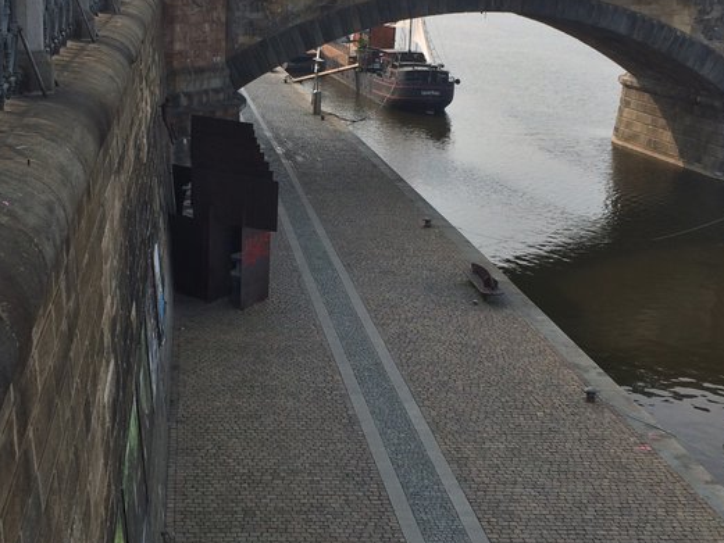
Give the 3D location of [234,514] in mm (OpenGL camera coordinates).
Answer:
(-1522, -2888, -13186)

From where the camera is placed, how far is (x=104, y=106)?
711 cm

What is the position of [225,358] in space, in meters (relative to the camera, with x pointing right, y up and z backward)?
(-2.24, -1.43, -18.14)

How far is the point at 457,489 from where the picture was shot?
1416cm

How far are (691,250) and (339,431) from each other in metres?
18.6

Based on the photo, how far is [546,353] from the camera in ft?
63.7

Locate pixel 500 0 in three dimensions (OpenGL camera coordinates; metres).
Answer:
(4.39, 8.58, -34.98)

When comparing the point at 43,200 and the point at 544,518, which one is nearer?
the point at 43,200

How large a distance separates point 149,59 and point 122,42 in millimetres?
5940

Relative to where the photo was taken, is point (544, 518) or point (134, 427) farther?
point (544, 518)

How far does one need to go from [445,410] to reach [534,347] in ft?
11.8

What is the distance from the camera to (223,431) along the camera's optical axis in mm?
15428

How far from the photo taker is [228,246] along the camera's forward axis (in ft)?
67.6

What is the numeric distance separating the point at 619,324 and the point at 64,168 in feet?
70.0

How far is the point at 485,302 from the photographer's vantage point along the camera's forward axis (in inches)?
869

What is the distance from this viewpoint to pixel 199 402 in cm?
1633

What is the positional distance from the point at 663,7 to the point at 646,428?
81.1ft

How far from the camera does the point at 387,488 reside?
14.0 metres

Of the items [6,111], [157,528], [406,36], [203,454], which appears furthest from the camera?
[406,36]

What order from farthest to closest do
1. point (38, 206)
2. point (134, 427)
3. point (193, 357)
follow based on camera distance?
1. point (193, 357)
2. point (134, 427)
3. point (38, 206)

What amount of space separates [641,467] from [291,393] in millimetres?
5200

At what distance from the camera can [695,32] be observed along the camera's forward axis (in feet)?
126

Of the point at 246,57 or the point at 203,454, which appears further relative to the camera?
the point at 246,57
